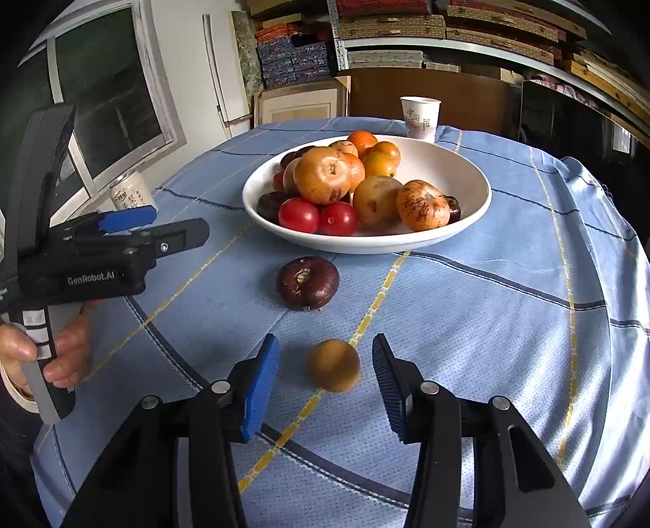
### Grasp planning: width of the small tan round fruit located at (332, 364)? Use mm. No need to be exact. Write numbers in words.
twenty-seven millimetres

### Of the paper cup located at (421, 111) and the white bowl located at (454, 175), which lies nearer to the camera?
the white bowl

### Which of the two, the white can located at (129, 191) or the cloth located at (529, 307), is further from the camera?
the white can

